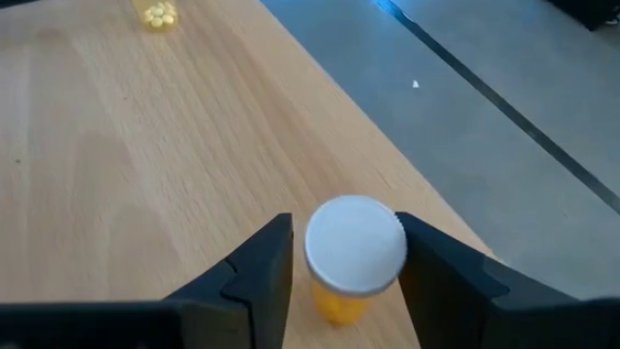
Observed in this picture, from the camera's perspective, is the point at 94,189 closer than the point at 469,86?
Yes

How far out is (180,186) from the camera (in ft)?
0.537

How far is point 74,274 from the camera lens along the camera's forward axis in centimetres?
14.0

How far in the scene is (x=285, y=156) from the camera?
177mm

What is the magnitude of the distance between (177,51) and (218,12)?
4.3 cm

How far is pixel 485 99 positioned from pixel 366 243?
1.766m

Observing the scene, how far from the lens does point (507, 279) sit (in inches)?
2.56

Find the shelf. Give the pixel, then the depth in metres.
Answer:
(120,177), 0.163 metres

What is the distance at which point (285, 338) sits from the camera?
0.446 feet

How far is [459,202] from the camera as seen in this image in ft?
4.361

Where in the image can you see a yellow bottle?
[354,255]

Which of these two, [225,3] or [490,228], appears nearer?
[225,3]

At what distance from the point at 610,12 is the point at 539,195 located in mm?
1377

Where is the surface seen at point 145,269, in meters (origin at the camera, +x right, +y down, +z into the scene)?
(-0.066, 0.038, 0.144)

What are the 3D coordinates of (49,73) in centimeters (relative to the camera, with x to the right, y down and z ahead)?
(-14.0, -5.5, 19.0)

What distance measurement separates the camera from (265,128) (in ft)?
0.608

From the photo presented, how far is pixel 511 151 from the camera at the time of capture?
1.481 meters

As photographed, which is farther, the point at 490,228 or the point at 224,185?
the point at 490,228

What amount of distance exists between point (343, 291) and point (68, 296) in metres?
0.113
